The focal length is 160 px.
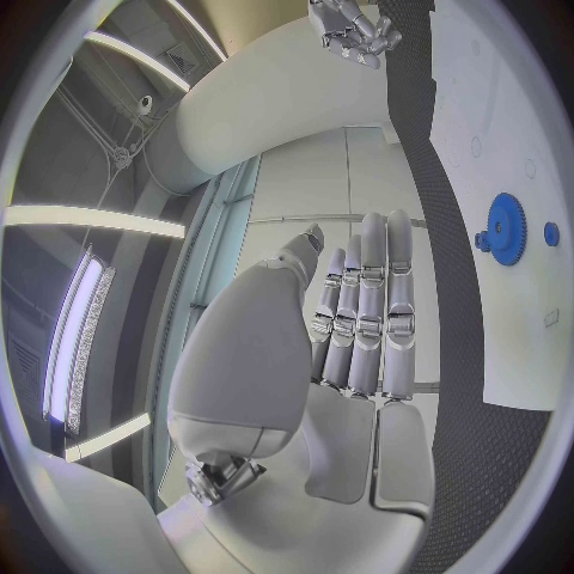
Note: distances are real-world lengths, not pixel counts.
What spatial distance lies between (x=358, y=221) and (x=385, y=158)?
0.629 m

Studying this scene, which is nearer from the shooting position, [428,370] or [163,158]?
[428,370]

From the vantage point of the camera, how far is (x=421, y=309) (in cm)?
87.7

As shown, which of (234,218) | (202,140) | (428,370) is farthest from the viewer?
(234,218)

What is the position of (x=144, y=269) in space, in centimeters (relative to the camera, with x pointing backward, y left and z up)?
(-150.8, 175.4, 18.1)

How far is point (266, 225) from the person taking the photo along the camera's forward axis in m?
1.454

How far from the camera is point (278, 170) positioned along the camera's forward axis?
1572 millimetres

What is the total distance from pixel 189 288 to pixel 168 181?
1142mm

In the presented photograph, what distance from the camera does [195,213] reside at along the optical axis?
1807mm

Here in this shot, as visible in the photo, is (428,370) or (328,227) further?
(328,227)

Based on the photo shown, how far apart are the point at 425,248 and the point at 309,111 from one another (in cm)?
114.0

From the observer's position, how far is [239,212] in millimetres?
2004

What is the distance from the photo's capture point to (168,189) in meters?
1.662

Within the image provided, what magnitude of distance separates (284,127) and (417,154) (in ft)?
3.663

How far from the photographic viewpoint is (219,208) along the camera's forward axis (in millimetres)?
2133

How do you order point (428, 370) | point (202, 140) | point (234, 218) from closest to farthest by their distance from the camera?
1. point (428, 370)
2. point (202, 140)
3. point (234, 218)

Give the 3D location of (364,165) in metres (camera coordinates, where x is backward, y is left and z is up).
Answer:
(-1.205, -0.656, 0.867)

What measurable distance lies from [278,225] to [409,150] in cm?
119.2

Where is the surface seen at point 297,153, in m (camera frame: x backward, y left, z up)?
(-1.525, -0.079, 1.151)

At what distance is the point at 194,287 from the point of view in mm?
1922

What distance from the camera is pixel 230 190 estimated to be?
2.226 meters

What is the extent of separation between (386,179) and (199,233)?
2155mm
